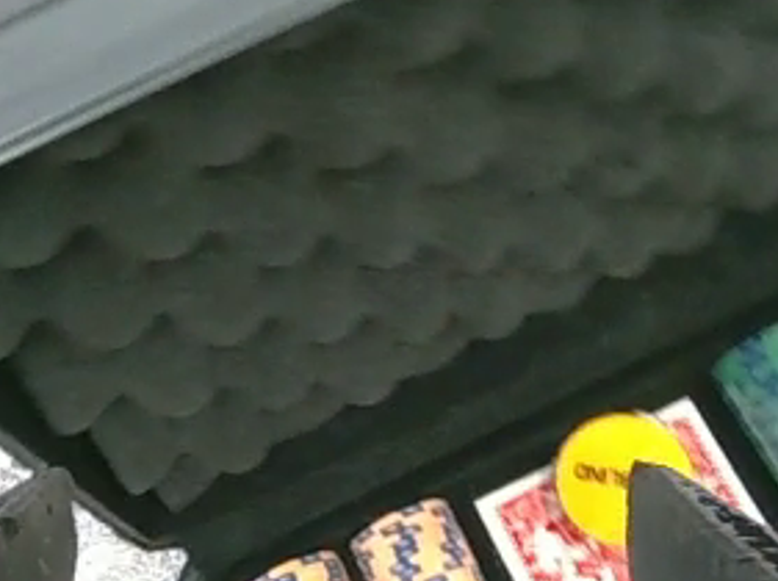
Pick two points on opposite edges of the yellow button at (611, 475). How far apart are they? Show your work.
Physical size ≈ 4.8 cm
Endpoints: (569, 516), (663, 426)
Apparent size = √((663 - 569)² + (516 - 426)²) = 130 px
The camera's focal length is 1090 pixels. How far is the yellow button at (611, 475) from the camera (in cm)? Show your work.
Distance = focal length · physical size / apparent size = 1090 · 4.8 / 130 = 40.2 cm
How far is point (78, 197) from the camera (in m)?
0.242
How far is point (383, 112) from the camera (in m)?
0.261
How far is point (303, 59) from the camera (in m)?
0.236
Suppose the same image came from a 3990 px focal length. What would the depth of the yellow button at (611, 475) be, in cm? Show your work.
Distance = focal length · physical size / apparent size = 3990 · 4.8 / 130 = 147.3 cm
